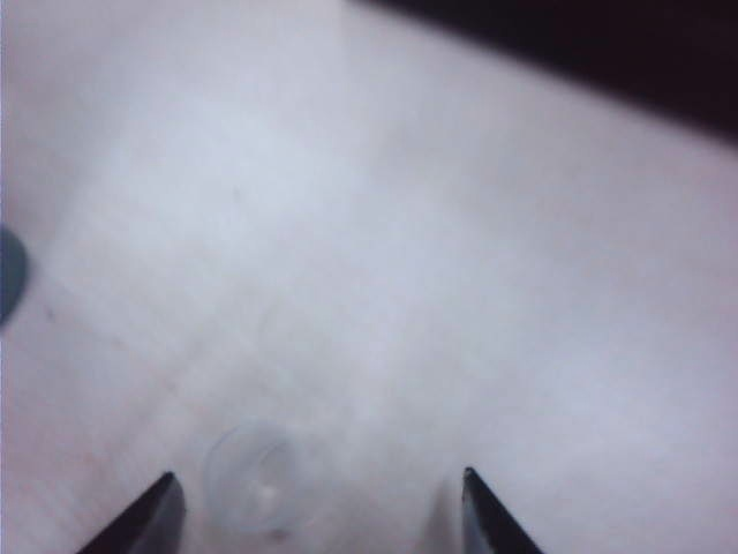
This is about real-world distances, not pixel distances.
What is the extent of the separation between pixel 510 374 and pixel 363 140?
85 millimetres

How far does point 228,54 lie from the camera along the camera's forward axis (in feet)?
0.618

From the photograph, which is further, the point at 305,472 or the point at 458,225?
the point at 458,225

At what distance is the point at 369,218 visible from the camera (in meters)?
0.154

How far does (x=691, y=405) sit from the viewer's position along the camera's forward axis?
12.2 centimetres

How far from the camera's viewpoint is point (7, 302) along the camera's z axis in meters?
0.151

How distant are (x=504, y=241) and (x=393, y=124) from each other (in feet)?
0.176

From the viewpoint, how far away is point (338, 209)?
0.156 meters

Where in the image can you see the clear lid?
(255,476)

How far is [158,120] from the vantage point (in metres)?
0.179

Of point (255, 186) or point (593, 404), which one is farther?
point (255, 186)

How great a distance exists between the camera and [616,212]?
145 mm

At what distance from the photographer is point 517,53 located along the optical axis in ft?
0.547

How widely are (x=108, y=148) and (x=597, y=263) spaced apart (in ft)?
0.517

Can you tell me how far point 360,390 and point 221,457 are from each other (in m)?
0.038

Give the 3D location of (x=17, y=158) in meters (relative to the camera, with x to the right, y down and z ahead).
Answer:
(-0.122, -0.040, 0.179)

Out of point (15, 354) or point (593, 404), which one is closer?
point (593, 404)

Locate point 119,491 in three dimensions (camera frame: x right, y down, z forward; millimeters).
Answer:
(-63, 53, 130)
